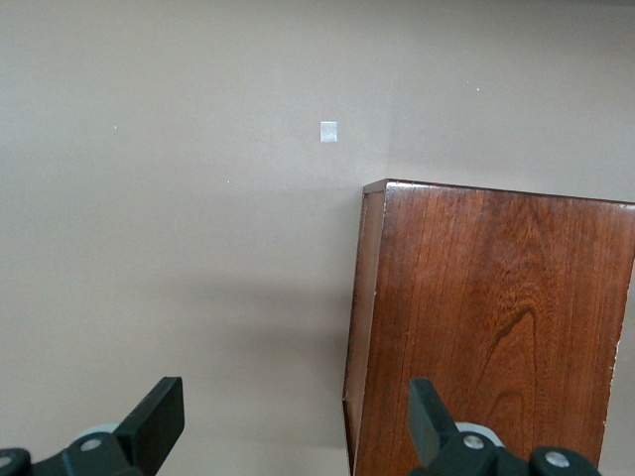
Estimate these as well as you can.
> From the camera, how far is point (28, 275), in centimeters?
58 centimeters
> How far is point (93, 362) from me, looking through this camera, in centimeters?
60 centimeters
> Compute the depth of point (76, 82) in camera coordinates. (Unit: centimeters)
55 centimeters
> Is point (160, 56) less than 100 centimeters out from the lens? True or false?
True
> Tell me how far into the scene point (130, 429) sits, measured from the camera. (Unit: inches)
5 inches
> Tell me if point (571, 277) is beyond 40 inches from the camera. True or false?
False
